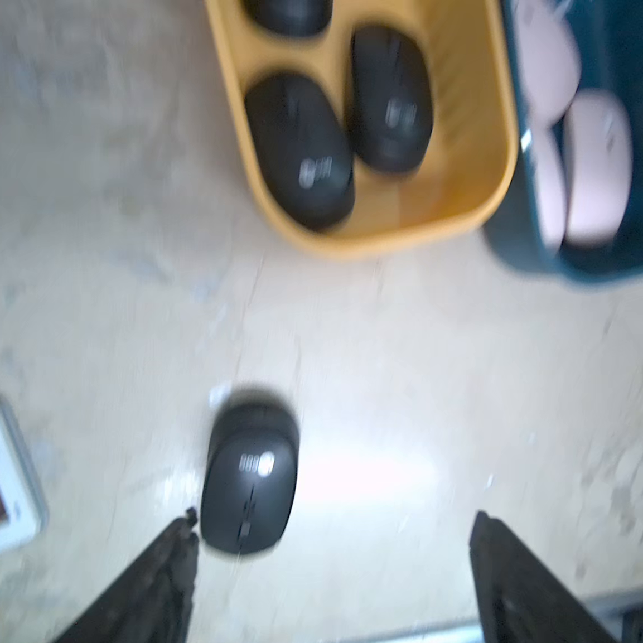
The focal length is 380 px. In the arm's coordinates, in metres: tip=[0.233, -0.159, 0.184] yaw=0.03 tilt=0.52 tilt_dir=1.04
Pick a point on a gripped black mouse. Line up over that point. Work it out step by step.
Gripped black mouse: at (249, 486)
Where the gripper would land: (271, 396)
Error right in the picture ~ -0.017 m
Error up in the picture ~ -0.045 m
Picture right, in the arm's axes = (cos(yaw), sin(yaw)) = (cos(0.03), sin(0.03)) = (1.000, 0.030)
Picture up, in the arm's axes = (-sin(yaw), cos(yaw)) = (-0.030, 1.000)
Move = error right * picture right + error up * picture up = -0.017 * (1.000, 0.030) + (-0.045) * (-0.030, 1.000) = (-0.016, -0.046) m
Target = tip + move = (0.233, -0.159) + (-0.016, -0.046) = (0.217, -0.205) m
Distance to move = sqrt((-0.016)**2 + (-0.046)**2) = 0.049 m
Lined up to begin with (within 0.02 m)? 0.049 >= 0.02, so no
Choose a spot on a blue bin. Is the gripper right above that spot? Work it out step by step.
Blue bin: at (639, 38)
Where the gripper would land: (271, 396)
Error right in the picture ~ 0.282 m
Error up in the picture ~ 0.253 m
Picture right, in the arm's axes = (cos(yaw), sin(yaw)) = (cos(0.03), sin(0.03)) = (1.000, 0.030)
Picture up, in the arm's axes = (-sin(yaw), cos(yaw)) = (-0.030, 1.000)
Move = error right * picture right + error up * picture up = 0.282 * (1.000, 0.030) + 0.253 * (-0.030, 1.000) = (0.274, 0.261) m
Target = tip + move = (0.233, -0.159) + (0.274, 0.261) = (0.507, 0.102) m
Distance to move = sqrt(0.274**2 + 0.261**2) = 0.378 m
Lined up (within 0.02 m)? 0.378 >= 0.02, so no
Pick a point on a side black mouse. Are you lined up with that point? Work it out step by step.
Side black mouse: at (297, 133)
Where the gripper would land: (271, 396)
Error right in the picture ~ 0.014 m
Error up in the picture ~ 0.155 m
Picture right, in the arm's axes = (cos(yaw), sin(yaw)) = (cos(0.03), sin(0.03)) = (1.000, 0.030)
Picture up, in the arm's axes = (-sin(yaw), cos(yaw)) = (-0.030, 1.000)
Move = error right * picture right + error up * picture up = 0.014 * (1.000, 0.030) + 0.155 * (-0.030, 1.000) = (0.009, 0.155) m
Target = tip + move = (0.233, -0.159) + (0.009, 0.155) = (0.242, -0.004) m
Distance to move = sqrt(0.009**2 + 0.155**2) = 0.155 m
Lined up (within 0.02 m)? 0.155 >= 0.02, so no
